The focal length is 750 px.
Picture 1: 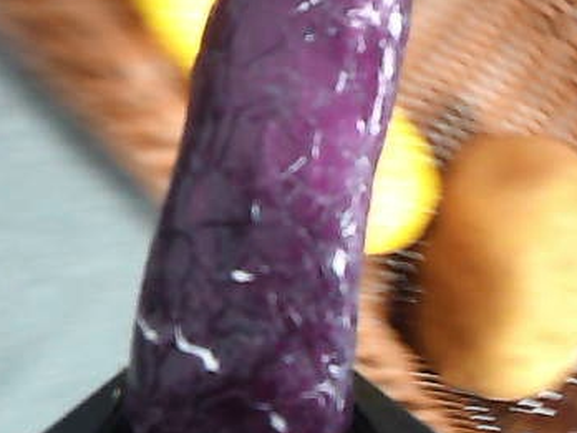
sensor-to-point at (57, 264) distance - 30.0 centimetres
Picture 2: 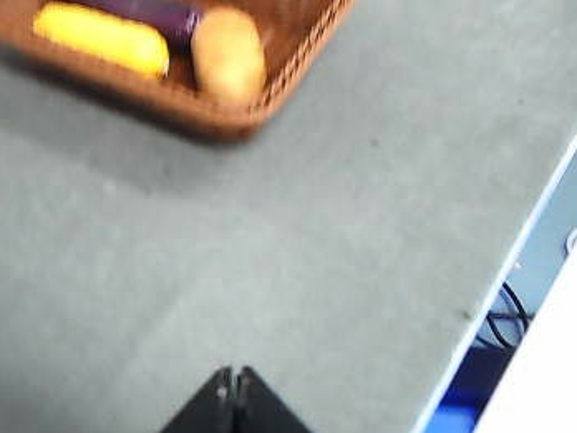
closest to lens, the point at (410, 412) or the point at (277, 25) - the point at (410, 412)
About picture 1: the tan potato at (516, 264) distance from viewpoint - 29.2 centimetres
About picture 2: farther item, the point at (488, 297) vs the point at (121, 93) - the point at (121, 93)
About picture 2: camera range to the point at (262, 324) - 50.1 centimetres
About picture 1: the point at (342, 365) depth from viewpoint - 10.2 centimetres
